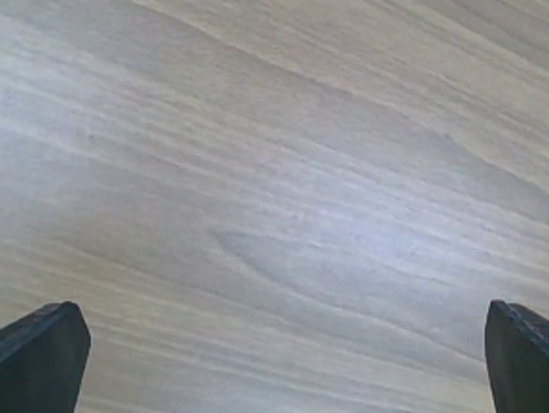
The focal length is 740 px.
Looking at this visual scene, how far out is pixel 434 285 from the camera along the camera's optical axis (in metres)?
0.351

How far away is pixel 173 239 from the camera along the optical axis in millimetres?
316

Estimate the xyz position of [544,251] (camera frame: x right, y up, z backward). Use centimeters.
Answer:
(13.7, -2.3, -36.8)

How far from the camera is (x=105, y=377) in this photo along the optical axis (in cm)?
30.9

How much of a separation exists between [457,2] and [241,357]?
0.635 ft

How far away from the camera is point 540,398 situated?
116 millimetres

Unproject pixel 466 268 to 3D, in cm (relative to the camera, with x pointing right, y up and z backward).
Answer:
(9.4, -3.0, -35.6)

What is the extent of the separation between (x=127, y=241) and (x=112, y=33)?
85 millimetres

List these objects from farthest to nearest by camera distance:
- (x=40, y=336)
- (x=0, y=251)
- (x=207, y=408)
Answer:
(x=207, y=408) → (x=0, y=251) → (x=40, y=336)

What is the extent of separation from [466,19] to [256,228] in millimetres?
143

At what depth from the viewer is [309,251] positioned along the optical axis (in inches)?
13.12

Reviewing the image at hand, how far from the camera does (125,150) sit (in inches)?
12.21

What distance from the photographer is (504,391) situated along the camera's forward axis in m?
0.138

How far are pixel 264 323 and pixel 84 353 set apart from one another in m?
0.180

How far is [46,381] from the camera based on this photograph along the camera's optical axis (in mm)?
131

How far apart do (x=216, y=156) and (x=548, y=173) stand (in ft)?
0.555

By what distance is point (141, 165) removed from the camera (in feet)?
1.023

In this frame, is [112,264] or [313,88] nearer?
[112,264]

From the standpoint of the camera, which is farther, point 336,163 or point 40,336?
point 336,163

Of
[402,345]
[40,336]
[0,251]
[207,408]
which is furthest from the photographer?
[402,345]

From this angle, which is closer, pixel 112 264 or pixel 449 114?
pixel 112 264

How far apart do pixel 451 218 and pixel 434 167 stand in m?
0.026

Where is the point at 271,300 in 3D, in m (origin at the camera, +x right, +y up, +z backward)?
(-0.001, -0.042, -0.328)
